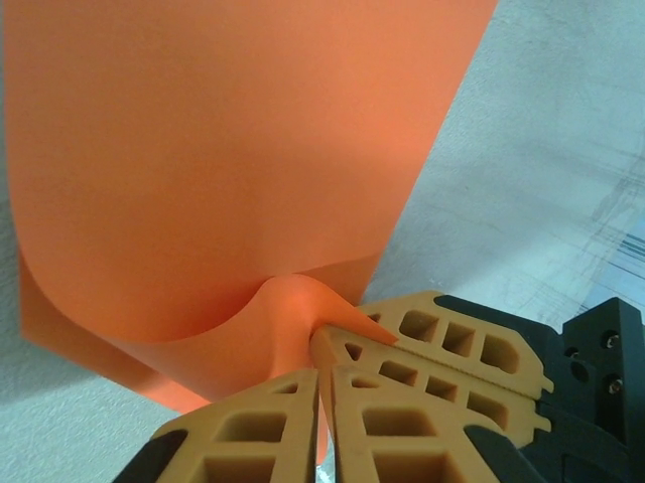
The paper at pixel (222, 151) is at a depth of 3.0 inches.
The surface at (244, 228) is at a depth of 3.5 inches.
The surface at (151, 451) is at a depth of 2.3 inches.
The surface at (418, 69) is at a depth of 4.0 inches.
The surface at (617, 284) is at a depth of 20.8 inches.
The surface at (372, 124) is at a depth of 4.0 inches.
